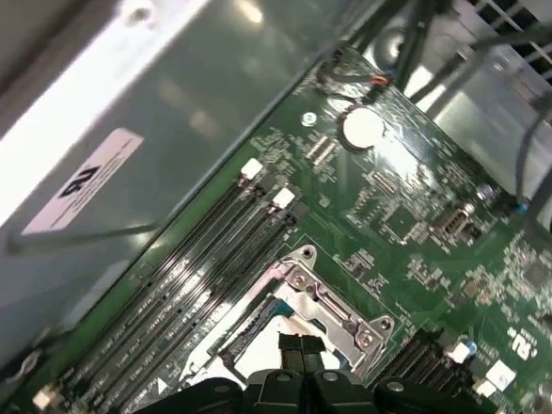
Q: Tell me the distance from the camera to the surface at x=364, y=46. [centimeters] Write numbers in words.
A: Twenty-one centimetres.
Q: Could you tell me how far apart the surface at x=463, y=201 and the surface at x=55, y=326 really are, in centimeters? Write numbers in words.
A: Twenty-two centimetres.
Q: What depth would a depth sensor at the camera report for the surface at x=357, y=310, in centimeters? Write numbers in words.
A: Twenty centimetres.
